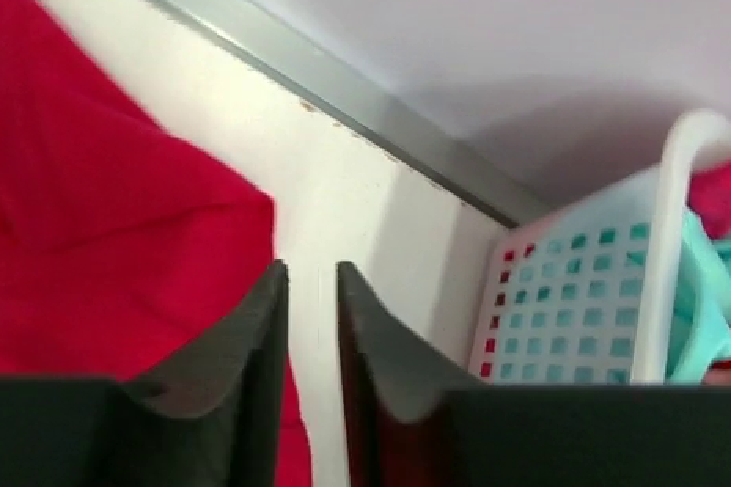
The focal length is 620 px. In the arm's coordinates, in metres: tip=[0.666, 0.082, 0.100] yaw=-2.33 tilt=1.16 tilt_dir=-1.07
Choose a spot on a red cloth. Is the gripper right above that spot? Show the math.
Red cloth: at (11, 222)
Where the gripper would land: (188, 287)
Gap right in the picture: about -0.056 m
Gap up in the picture: about 0.017 m
Picture right, in the arm's axes = (cos(yaw), sin(yaw)) = (cos(-2.33), sin(-2.33)) = (-0.688, -0.725)
Picture up, in the arm's axes = (-sin(yaw), cos(yaw)) = (0.725, -0.688)
Move = gap right * picture right + gap up * picture up = -0.056 * (-0.688, -0.725) + 0.017 * (0.725, -0.688) = (0.051, 0.029) m
New position = tip + move = (0.666, 0.082) + (0.051, 0.029) = (0.717, 0.111) m
Length of the move = sqrt(0.051^2 + 0.029^2) = 0.059 m
Lined up (within 0.02 m)? 0.059 >= 0.02, so no
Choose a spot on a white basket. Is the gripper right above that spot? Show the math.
White basket: at (577, 305)
Where the gripper would land: (188, 287)
Gap right in the picture: about 0.120 m
Gap up in the picture: about -0.006 m
Picture right, in the arm's axes = (cos(yaw), sin(yaw)) = (cos(-2.33), sin(-2.33)) = (-0.688, -0.725)
Picture up, in the arm's axes = (-sin(yaw), cos(yaw)) = (0.725, -0.688)
Move = gap right * picture right + gap up * picture up = 0.120 * (-0.688, -0.725) + (-0.006) * (0.725, -0.688) = (-0.087, -0.083) m
New position = tip + move = (0.666, 0.082) + (-0.087, -0.083) = (0.579, -0.001) m
Length of the move = sqrt((-0.087)^2 + (-0.083)^2) = 0.120 m
Lined up (within 0.02 m)? 0.120 >= 0.02, so no
